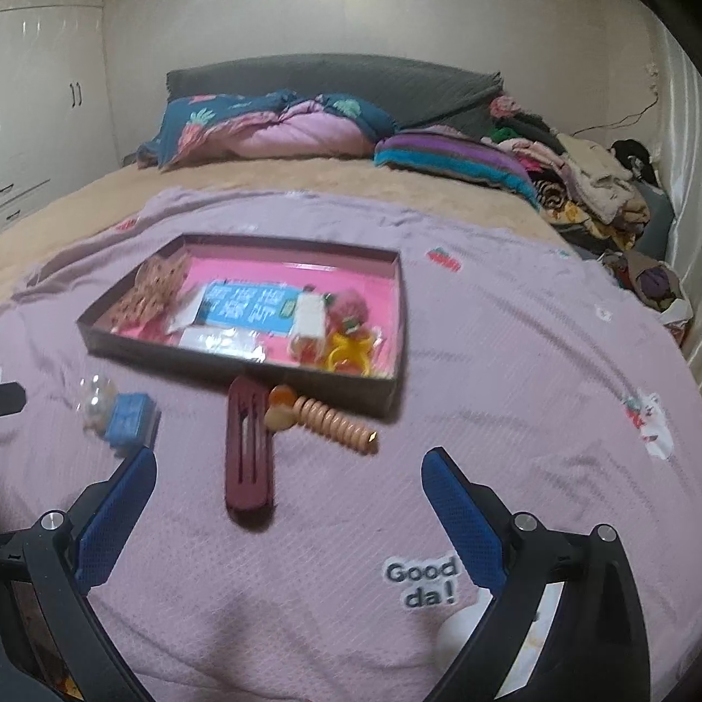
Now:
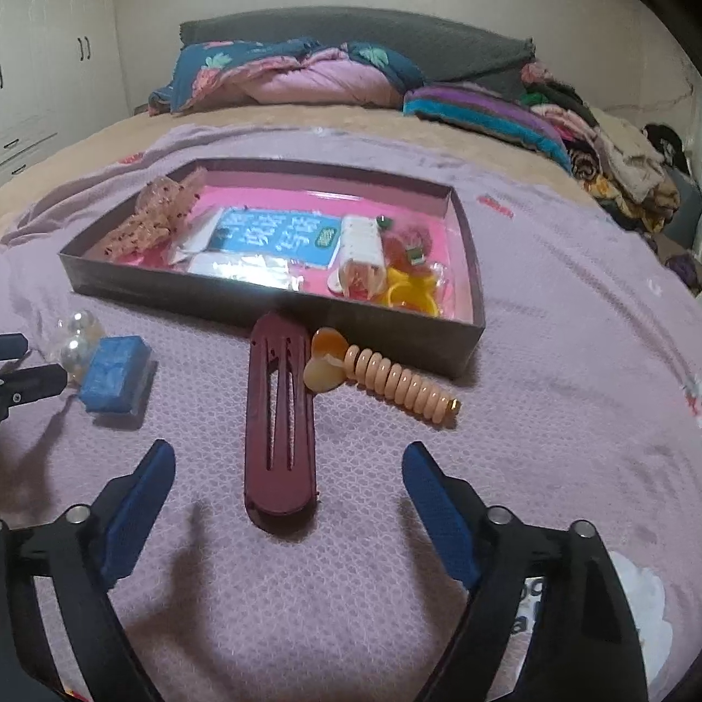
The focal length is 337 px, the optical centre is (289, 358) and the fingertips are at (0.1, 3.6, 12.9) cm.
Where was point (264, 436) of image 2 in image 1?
[237, 461]
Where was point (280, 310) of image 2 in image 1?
[248, 374]
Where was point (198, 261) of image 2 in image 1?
[188, 333]
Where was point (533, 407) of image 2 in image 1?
[447, 434]
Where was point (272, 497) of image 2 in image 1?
[242, 500]
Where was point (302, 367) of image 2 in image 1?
[263, 415]
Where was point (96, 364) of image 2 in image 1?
[117, 414]
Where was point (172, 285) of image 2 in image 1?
[169, 355]
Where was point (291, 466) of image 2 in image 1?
[255, 480]
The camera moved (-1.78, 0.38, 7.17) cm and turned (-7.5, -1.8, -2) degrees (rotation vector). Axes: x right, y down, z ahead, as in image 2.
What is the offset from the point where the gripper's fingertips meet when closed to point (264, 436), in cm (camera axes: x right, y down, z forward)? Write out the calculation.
In image 1: (237, 461)
Lens distortion: too large to triangulate
Depth ~ 14.5 cm
Right of the camera = (x - centre x) * depth / focal length = (264 - 289) * 14.5 / 337 = -1.1 cm
Down from the camera = (y - centre y) * depth / focal length = (436 - 358) * 14.5 / 337 = 3.4 cm
From the fingertips = (right, down, depth) - fingertips = (-1.1, 3.4, 14.5) - (0.1, 3.6, 12.9) = (-1.2, -0.2, 1.6) cm
Between the fingers? no
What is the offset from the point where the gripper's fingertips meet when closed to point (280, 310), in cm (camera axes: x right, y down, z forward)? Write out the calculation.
In image 1: (248, 374)
Lens distortion: small
Corrected for the turn = (248, 374) rotated by (7.5, 1.8, 2) degrees = (259, 329)
Parallax in x = 259 - 280 = -21 px
Pixels from centre = 259 - 289 = -30 px
Depth = (focal length * move right - pixels from centre * move ahead) / parallax = (337 * (-1.78) - (-30) * 7.17) / (-21) = (-599.86 - (-215.1)) / (-21) = -384.76 / (-21) = 18.3 cm
Right of the camera = (x - centre x) * depth / focal length = (280 - 289) * 18.3 / 337 = -0.5 cm
Down from the camera = (y - centre y) * depth / focal length = (310 - 358) * 18.3 / 337 = -2.6 cm
From the fingertips = (right, down, depth) - fingertips = (-0.5, -2.6, 18.3) - (0.1, 3.6, 12.9) = (-0.6, -6.2, 5.4) cm
Between the fingers? no
